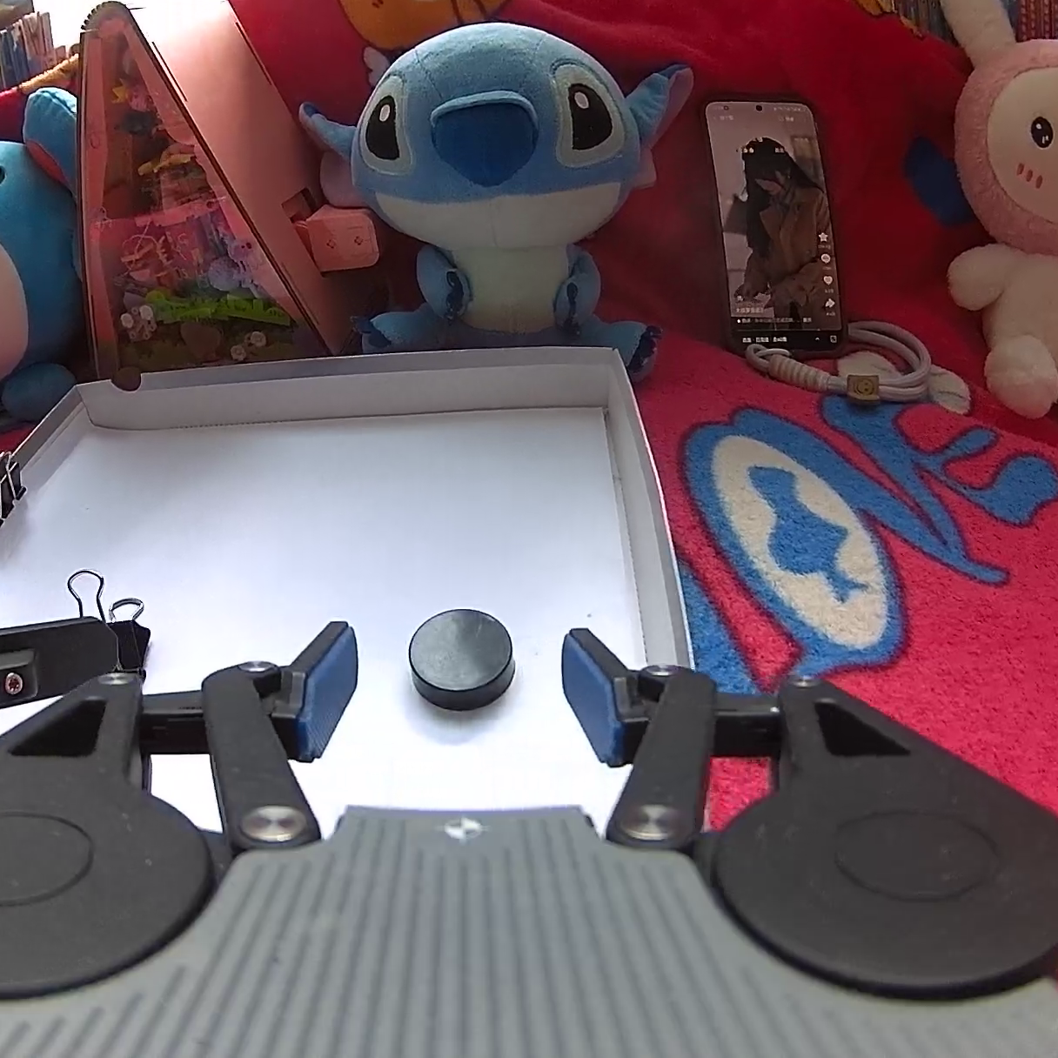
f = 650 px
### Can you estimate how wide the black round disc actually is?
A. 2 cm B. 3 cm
B

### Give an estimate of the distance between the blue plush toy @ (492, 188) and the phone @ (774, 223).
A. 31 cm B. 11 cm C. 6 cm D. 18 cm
D

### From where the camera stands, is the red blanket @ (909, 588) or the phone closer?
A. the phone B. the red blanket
B

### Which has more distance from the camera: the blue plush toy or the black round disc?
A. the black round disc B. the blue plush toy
B

